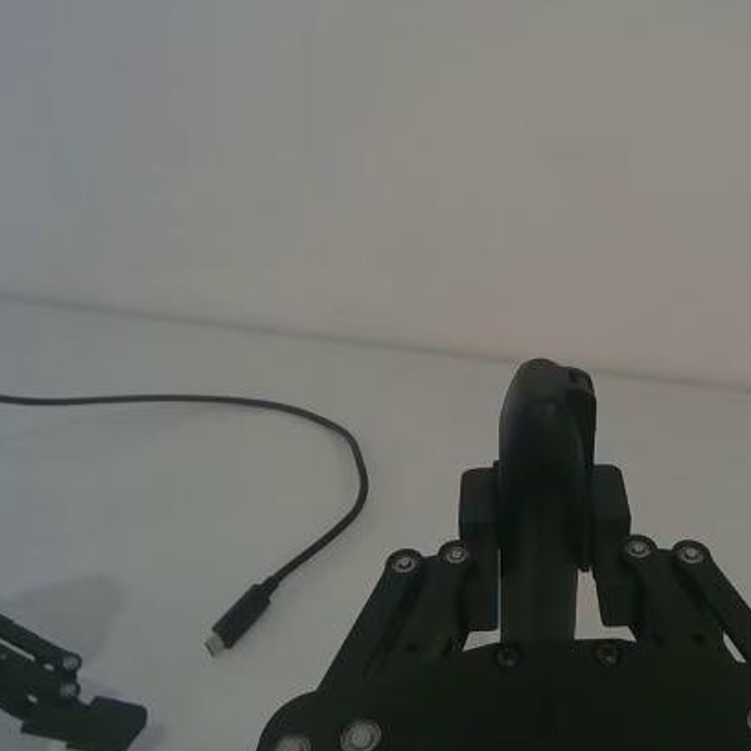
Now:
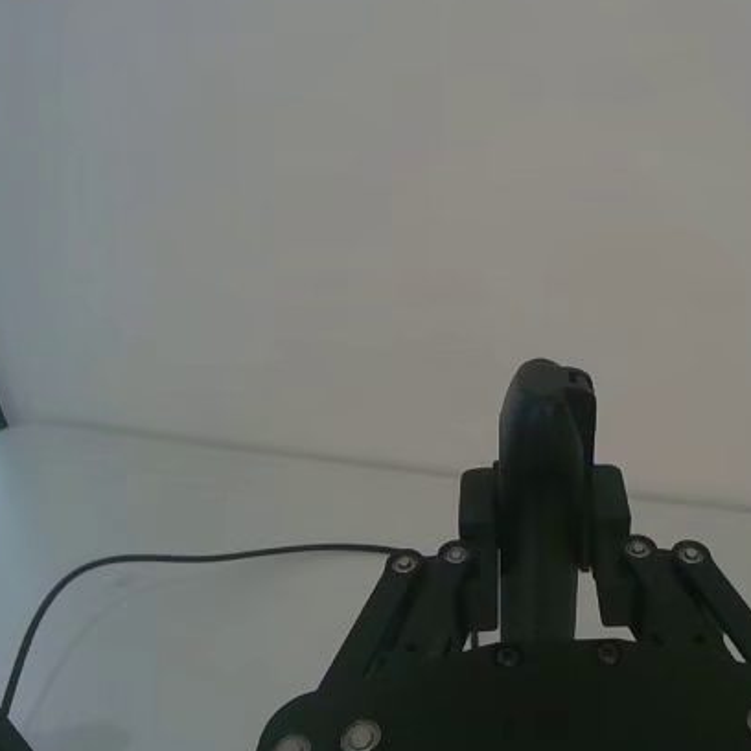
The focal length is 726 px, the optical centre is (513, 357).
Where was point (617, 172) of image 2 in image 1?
[518, 15]
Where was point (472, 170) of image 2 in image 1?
[367, 1]
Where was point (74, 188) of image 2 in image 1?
out of view
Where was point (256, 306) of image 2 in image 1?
[119, 143]
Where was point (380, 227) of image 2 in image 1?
[263, 59]
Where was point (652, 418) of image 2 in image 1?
[536, 280]
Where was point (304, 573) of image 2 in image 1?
[168, 412]
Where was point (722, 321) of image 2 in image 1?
[610, 181]
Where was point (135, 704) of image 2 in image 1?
out of view
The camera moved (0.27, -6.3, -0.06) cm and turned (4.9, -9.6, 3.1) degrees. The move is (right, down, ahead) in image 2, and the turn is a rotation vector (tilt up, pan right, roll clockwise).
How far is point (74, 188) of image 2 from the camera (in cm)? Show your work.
In image 1: out of view, so can't triangulate
Depth by eye ≈ 67.5 cm
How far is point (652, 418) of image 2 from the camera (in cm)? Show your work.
In image 1: (536, 280)
Lens distortion: small
Corrected for the turn = (536, 280) rotated by (-4.9, 9.6, -3.1) degrees = (657, 337)
Parallax in y = 337 − 418 = -81 px
Pixels from centre = 337 − 357 = -20 px
Depth = (focal length × move down − pixels from centre × move ahead) ÷ parallax = (726 × (-6.3) − (-20) × (-0.06)) ÷ (-81) = (-4573.8 − 1.2) ÷ (-81) = -4575 ÷ (-81) = 56.5 cm
